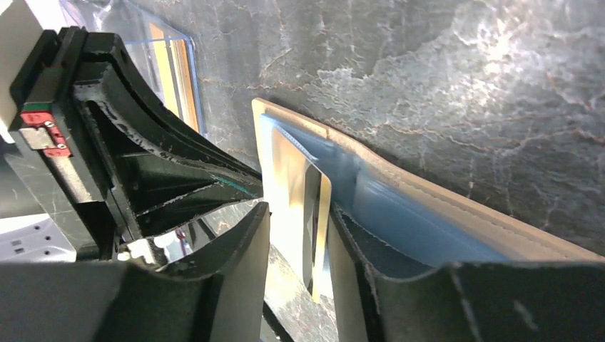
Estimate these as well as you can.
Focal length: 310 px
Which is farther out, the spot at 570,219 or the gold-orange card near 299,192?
The farther one is the gold-orange card near 299,192.
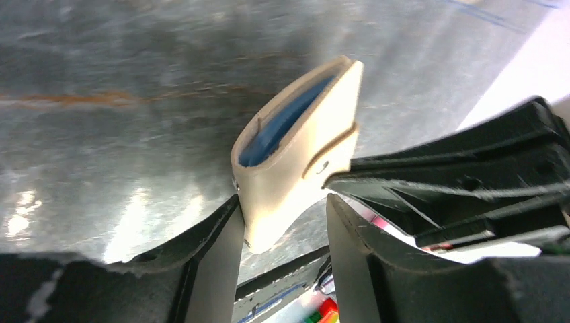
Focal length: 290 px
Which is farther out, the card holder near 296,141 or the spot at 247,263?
The farther one is the spot at 247,263.
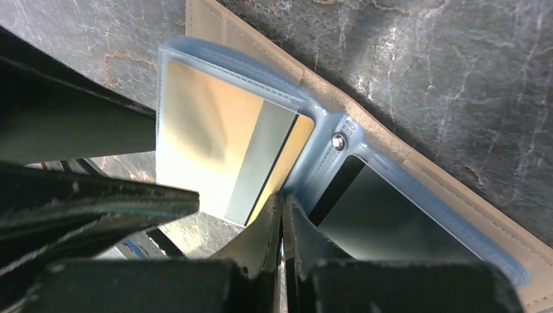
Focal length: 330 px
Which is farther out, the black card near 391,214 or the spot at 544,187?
The farther one is the black card near 391,214.
